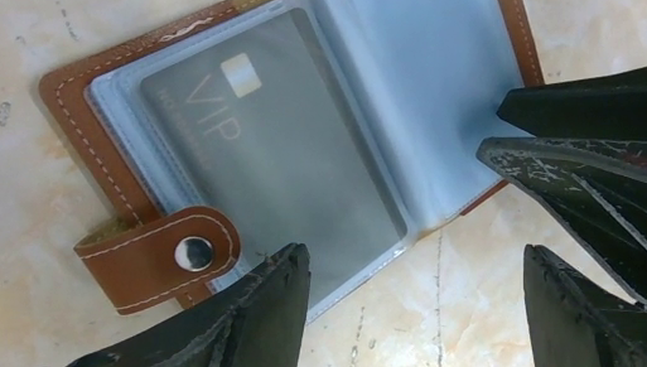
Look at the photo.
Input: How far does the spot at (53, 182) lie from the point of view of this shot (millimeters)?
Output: 160mm
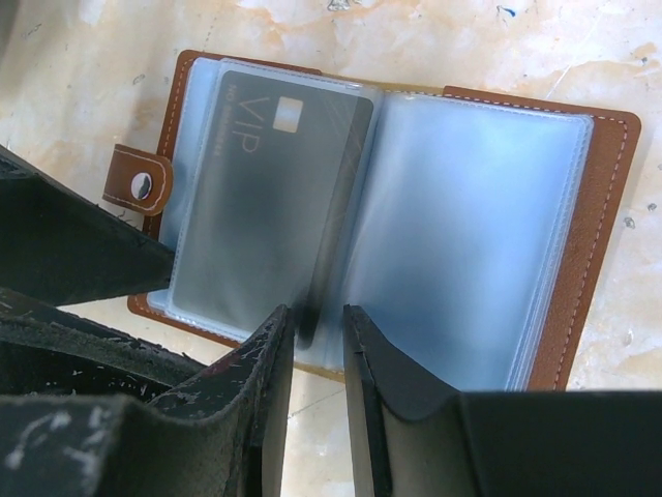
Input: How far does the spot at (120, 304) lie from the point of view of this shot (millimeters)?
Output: 182mm
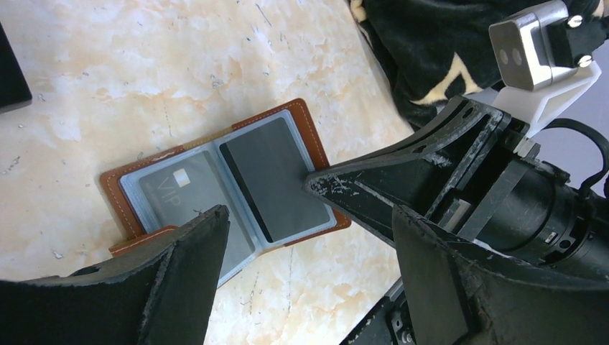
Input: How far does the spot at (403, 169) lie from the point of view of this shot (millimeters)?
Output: 197mm
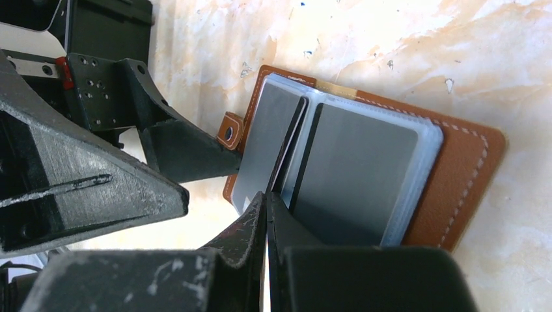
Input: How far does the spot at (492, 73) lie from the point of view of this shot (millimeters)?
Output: 116mm
